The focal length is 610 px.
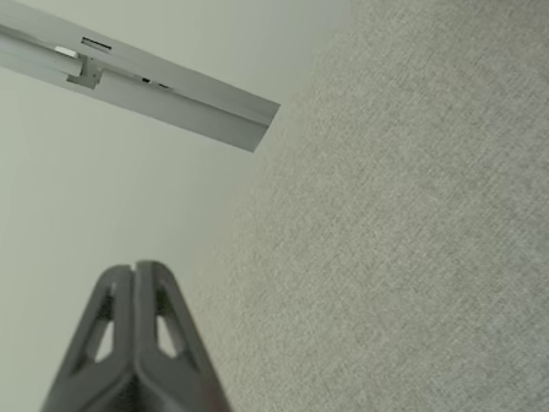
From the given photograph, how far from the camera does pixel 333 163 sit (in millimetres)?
345

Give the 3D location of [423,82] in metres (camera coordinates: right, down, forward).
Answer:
(0.064, -0.055, 0.300)

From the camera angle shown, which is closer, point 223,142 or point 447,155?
point 447,155

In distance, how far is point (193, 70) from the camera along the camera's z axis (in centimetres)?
73.6

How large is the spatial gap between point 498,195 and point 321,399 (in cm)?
11.4

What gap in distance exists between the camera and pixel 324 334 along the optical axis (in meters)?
0.30

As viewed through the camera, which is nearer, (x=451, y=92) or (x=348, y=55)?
(x=451, y=92)

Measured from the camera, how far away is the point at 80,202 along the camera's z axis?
2.655 ft

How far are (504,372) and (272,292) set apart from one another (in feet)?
0.52

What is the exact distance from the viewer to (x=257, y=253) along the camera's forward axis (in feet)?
1.27

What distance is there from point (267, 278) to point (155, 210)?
0.50 meters

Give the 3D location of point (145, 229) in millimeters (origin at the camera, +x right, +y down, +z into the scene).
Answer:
(-183, 35, 857)

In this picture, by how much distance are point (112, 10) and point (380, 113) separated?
1.500 feet

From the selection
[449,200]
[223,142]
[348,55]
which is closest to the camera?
[449,200]

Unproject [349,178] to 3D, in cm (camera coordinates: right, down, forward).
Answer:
(3.6, -1.3, 32.5)

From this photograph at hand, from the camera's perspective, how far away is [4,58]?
0.68m

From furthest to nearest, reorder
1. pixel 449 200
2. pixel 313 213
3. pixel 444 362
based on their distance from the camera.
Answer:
pixel 313 213
pixel 449 200
pixel 444 362

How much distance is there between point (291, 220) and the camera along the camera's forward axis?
36.6 cm

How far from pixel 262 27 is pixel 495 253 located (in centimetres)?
55.0

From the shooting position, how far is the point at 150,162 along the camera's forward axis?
2.627ft

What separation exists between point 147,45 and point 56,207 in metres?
0.26

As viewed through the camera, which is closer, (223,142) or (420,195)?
(420,195)

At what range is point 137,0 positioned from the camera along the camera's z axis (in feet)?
2.21
